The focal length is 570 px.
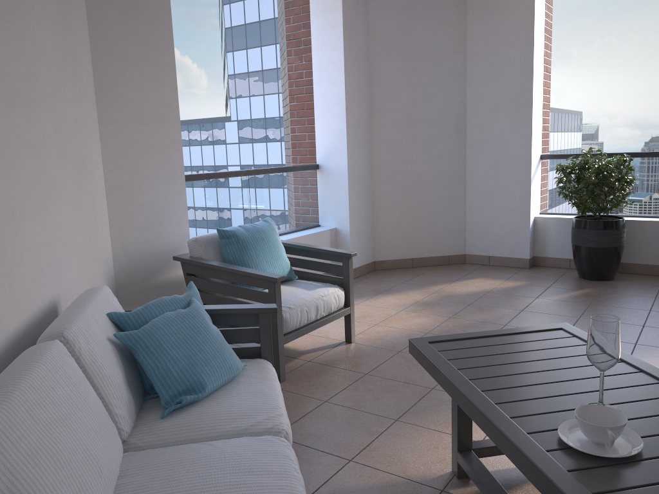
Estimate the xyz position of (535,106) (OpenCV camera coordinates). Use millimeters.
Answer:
(1967, -1341, 5443)

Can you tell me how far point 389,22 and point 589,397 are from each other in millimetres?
4518

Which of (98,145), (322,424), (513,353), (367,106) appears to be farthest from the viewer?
(367,106)

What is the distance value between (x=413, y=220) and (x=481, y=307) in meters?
1.64

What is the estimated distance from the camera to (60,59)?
8.14 ft

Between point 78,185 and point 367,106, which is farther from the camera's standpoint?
point 367,106

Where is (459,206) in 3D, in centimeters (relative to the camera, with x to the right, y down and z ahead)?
(134, -42, 588)

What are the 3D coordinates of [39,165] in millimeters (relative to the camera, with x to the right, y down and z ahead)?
(-1062, -298, 2090)

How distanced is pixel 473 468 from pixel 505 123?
420cm

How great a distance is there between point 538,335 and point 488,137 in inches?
145

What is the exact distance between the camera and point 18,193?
1860 millimetres

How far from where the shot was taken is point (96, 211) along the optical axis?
2969mm

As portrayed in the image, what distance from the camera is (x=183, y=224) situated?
370 centimetres

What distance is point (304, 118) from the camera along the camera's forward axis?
5460 millimetres

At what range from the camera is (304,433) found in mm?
2550

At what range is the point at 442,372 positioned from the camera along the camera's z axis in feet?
6.48

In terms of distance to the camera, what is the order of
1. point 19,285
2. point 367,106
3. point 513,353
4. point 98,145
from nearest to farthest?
point 19,285, point 513,353, point 98,145, point 367,106

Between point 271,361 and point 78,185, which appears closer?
point 271,361

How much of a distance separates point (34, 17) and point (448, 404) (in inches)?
95.8

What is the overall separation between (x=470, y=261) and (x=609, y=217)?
55.2 inches

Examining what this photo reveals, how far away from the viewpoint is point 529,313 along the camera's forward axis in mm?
4180

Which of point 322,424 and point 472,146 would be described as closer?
point 322,424

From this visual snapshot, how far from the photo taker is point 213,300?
10.8 feet
